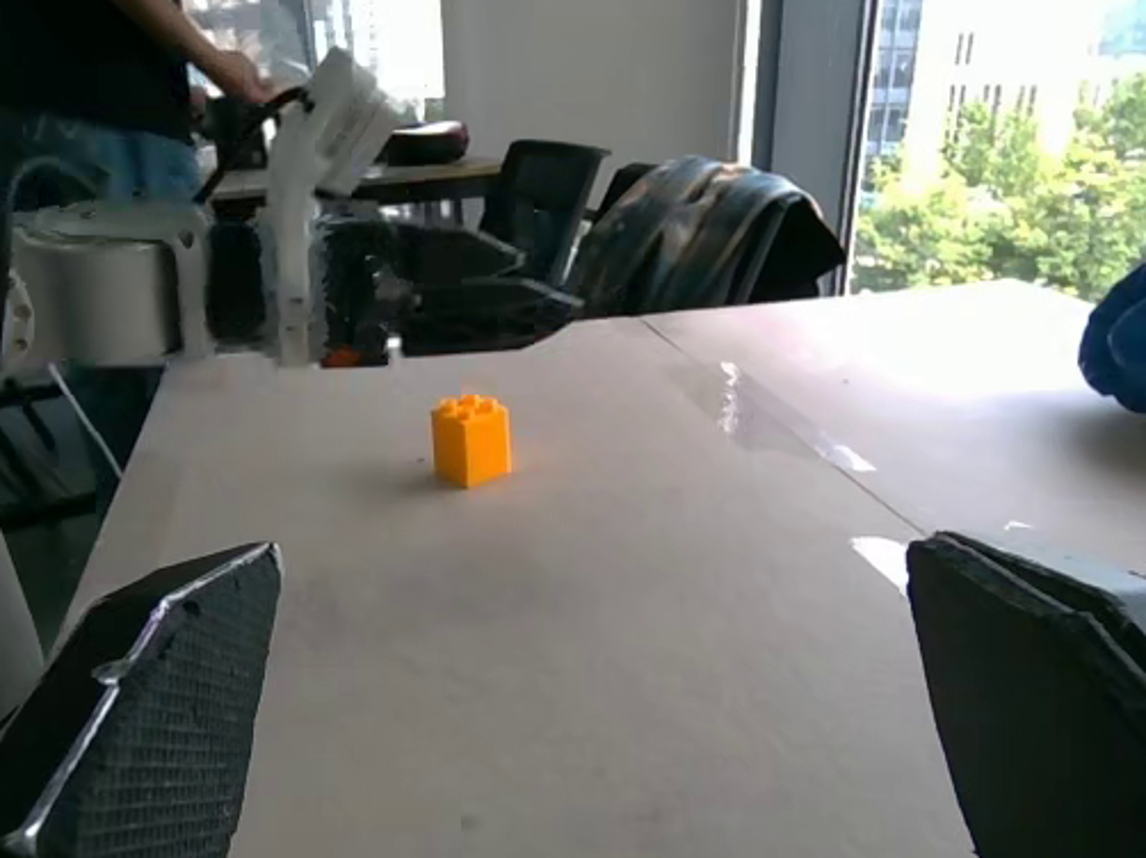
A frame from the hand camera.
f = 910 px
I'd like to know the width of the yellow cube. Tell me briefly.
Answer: Looks like 4.2 cm.
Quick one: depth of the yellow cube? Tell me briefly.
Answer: Around 47.8 cm.
